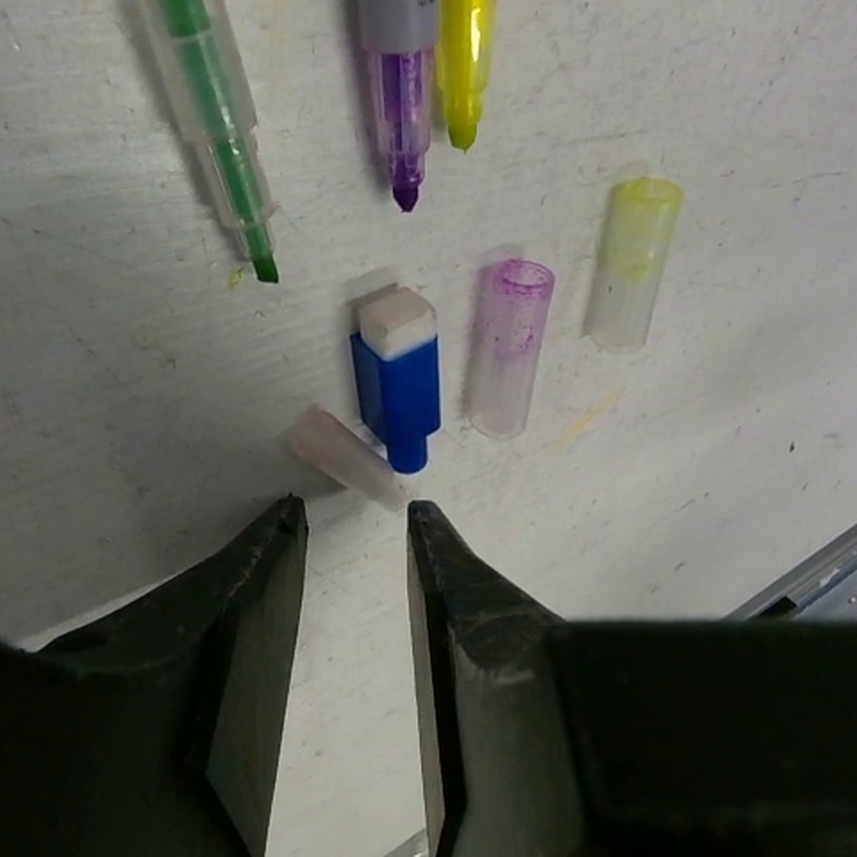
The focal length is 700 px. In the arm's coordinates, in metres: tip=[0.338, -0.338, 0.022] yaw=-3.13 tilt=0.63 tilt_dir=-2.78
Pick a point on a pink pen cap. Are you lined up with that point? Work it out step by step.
Pink pen cap: at (516, 286)
Spot straight below the gripper: (331, 491)
Error right in the picture: about 0.040 m
Error up in the picture: about 0.042 m
Picture right, in the arm's axes = (cos(yaw), sin(yaw)) = (cos(-3.13), sin(-3.13)) = (-1.000, -0.012)
Picture up, in the arm's axes = (-sin(yaw), cos(yaw)) = (0.012, -1.000)
Move = error right * picture right + error up * picture up = 0.040 * (-1.000, -0.012) + 0.042 * (0.012, -1.000) = (-0.039, -0.042) m
New position = tip + move = (0.338, -0.338) + (-0.039, -0.042) = (0.299, -0.380) m
Length of the move = sqrt((-0.039)^2 + (-0.042)^2) = 0.057 m
Lined up (within 0.02 m)? 0.057 >= 0.02, so no
